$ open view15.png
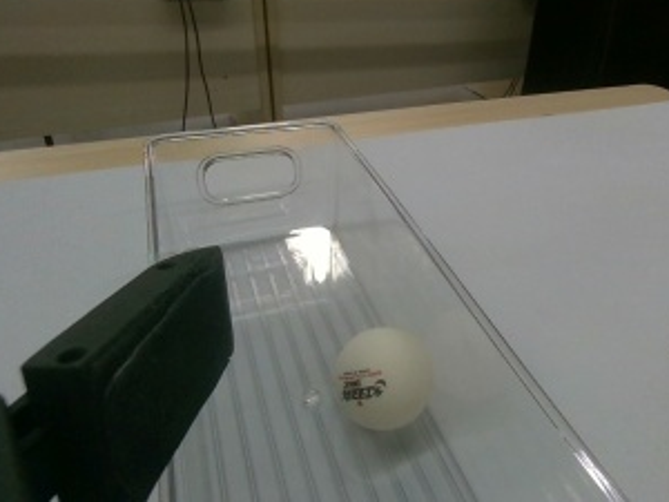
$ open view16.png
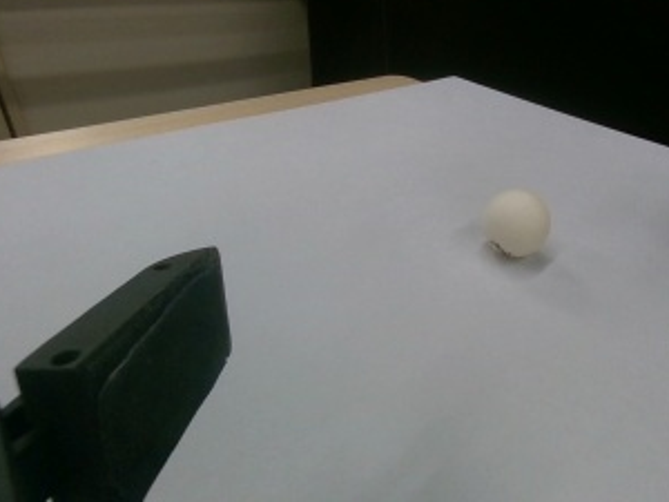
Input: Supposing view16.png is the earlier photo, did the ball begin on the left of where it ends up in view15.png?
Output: no
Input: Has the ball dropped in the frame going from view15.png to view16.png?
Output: no
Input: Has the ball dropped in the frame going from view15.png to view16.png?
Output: no
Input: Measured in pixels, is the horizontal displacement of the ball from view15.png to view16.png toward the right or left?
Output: right
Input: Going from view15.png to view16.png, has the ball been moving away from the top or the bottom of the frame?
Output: the bottom
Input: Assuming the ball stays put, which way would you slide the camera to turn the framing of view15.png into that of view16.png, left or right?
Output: left
